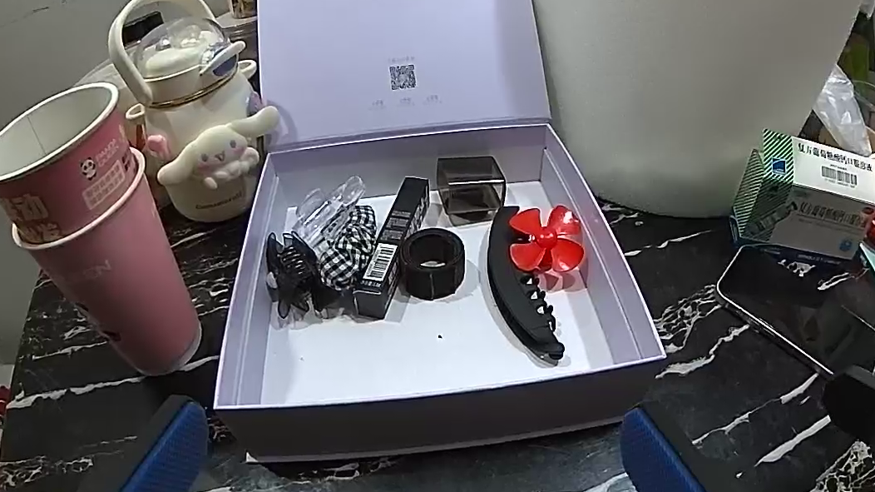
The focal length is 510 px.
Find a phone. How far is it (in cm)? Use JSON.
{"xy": [803, 308], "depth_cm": 28.9}
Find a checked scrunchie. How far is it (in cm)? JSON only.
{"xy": [350, 246], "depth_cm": 30.8}
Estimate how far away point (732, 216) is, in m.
0.36
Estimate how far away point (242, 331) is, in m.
0.28
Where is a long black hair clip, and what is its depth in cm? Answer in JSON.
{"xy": [525, 291], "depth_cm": 31.0}
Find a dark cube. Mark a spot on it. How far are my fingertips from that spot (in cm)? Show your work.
Where the fingertips would meet: pixel (408, 387), depth ≈ 13.1 cm
Dark cube: pixel (471, 187), depth ≈ 36.8 cm
Ahead = object depth - fingertip depth = 36.8 - 13.1 = 23.7 cm
Right of the fingertips ≈ 4.5 cm
Down from the fingertips ≈ -8.3 cm
Straight-line distance = sqrt(ahead^2 + right^2 + down^2) = sqrt(23.7^2 + 4.5^2 + (-8.3)^2) = 25.5 cm
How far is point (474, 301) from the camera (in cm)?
32.9
